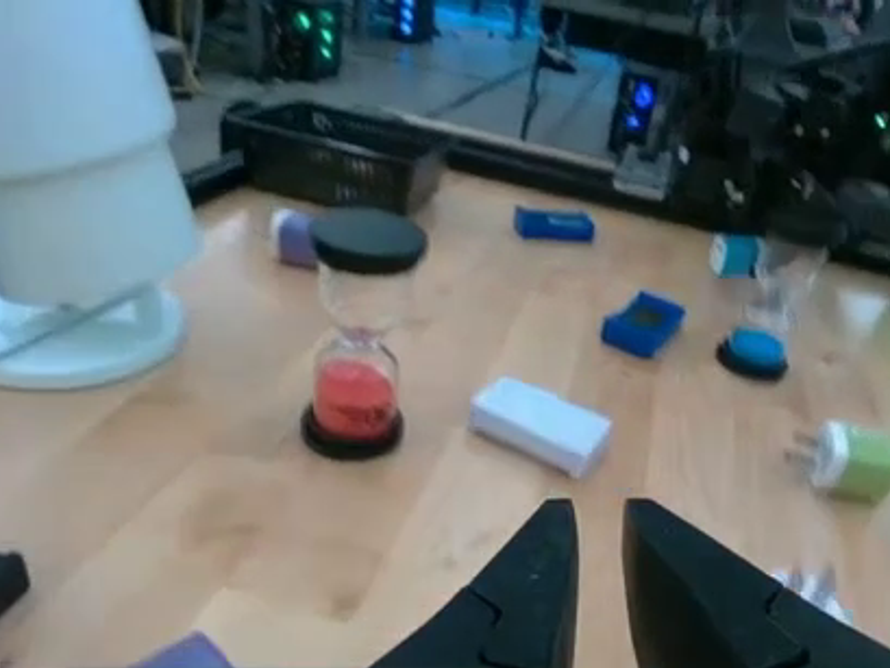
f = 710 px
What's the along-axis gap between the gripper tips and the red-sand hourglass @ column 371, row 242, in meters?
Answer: The red-sand hourglass @ column 371, row 242 is 0.170 m ahead.
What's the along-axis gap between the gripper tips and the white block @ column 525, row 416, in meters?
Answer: The white block @ column 525, row 416 is 0.211 m ahead.
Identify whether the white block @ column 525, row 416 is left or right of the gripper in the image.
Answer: Left.
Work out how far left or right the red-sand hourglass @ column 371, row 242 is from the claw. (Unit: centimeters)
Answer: Close to 6.9 cm left.
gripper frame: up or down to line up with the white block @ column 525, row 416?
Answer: Move the gripper down.
